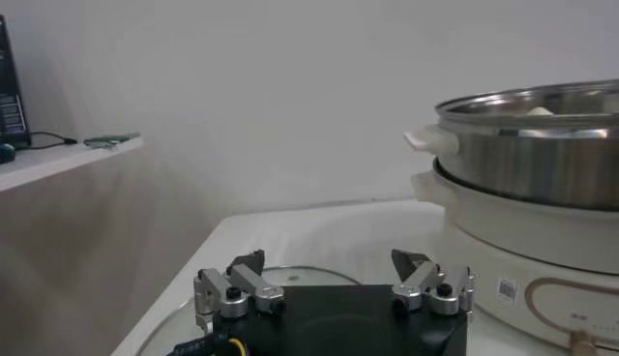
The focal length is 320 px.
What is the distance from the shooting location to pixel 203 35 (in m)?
0.626

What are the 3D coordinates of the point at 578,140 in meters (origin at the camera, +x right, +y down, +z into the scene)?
(0.192, -0.029, 0.227)

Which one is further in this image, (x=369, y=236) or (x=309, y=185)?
(x=309, y=185)

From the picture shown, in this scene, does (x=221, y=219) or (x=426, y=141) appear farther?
(x=221, y=219)

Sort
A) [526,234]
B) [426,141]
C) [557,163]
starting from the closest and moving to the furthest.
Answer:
1. [557,163]
2. [526,234]
3. [426,141]

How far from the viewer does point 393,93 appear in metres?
0.631

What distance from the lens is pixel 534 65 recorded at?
596mm

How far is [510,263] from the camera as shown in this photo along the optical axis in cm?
28.8

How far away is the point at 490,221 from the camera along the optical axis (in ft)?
0.971

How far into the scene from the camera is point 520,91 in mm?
441

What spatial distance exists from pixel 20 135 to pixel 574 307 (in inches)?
34.89

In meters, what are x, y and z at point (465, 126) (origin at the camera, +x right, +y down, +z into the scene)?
(0.145, -0.052, 0.300)

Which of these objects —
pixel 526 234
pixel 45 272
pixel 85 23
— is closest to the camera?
pixel 526 234

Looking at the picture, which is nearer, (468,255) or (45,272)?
(468,255)

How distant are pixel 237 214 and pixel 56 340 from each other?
2.298 feet

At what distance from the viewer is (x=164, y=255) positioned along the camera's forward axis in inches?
31.15

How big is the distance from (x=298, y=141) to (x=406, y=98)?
23.7cm

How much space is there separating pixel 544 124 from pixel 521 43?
45.8cm

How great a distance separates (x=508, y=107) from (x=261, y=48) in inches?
17.57

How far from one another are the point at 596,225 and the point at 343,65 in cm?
49.1

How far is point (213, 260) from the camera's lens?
0.548m

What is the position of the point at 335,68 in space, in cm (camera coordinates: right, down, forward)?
(4.4, -22.2, 62.5)

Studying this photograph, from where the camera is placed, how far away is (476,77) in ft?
2.002
